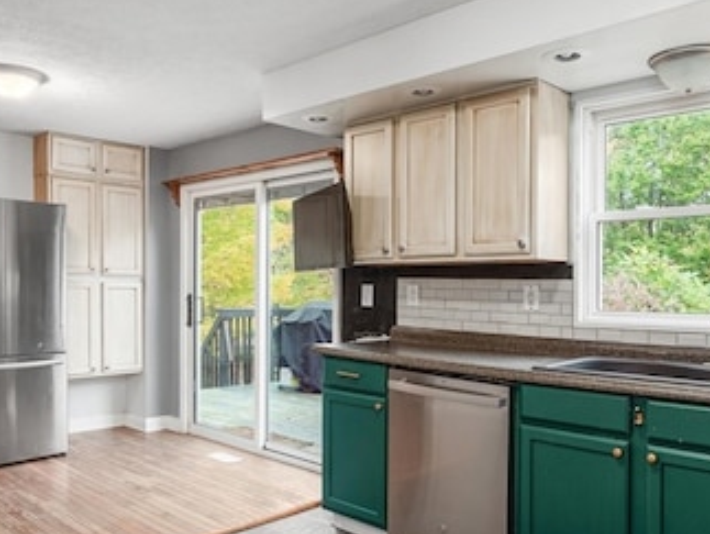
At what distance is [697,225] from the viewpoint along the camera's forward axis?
3.26m

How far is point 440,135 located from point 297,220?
997mm

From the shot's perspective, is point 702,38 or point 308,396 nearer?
point 702,38

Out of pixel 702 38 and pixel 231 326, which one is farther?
pixel 231 326

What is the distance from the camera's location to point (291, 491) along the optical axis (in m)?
4.15

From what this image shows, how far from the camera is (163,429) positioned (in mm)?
5762

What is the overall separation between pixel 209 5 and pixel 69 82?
1394 millimetres

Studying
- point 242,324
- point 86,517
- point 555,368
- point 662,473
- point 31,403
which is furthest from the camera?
point 242,324

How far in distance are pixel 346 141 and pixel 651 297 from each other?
175 centimetres

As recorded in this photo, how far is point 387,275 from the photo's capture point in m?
4.14

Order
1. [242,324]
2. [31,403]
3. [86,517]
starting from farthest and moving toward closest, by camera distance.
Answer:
1. [242,324]
2. [31,403]
3. [86,517]

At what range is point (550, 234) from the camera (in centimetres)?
333

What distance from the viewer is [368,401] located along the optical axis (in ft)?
11.1

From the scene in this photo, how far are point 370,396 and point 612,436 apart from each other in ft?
3.82

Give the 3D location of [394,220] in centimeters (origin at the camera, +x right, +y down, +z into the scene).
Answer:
(19, -22, 372)

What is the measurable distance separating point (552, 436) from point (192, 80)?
2745mm

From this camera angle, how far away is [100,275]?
5.47m

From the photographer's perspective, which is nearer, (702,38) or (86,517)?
(702,38)

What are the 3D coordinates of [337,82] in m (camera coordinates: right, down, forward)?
(-0.10, -0.90, 3.61)

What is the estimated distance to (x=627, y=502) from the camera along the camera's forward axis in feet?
8.27

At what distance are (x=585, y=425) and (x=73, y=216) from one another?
416cm

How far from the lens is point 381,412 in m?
3.32

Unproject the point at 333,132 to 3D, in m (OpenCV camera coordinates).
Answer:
(-0.15, -0.78, 4.29)
